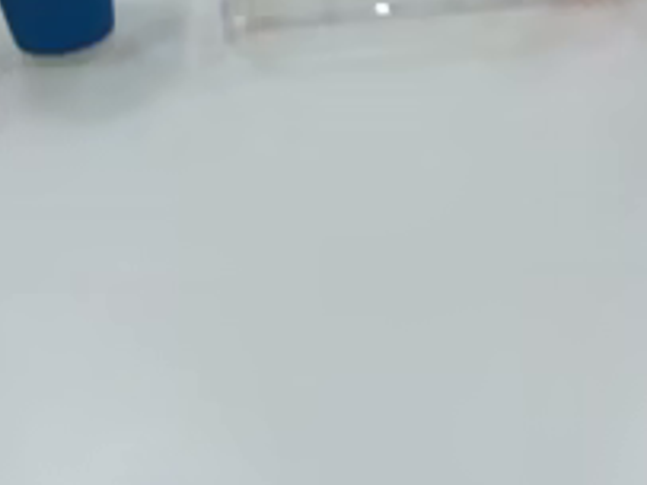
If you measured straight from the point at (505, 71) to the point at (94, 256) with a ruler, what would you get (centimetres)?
Approx. 23.4 cm
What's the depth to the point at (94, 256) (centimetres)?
Approx. 44.5 cm
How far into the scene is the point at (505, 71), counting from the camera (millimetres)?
Approx. 534 mm
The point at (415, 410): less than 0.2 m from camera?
No
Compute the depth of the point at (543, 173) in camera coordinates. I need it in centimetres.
Approx. 46.6 cm
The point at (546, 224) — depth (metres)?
Approx. 0.438 m
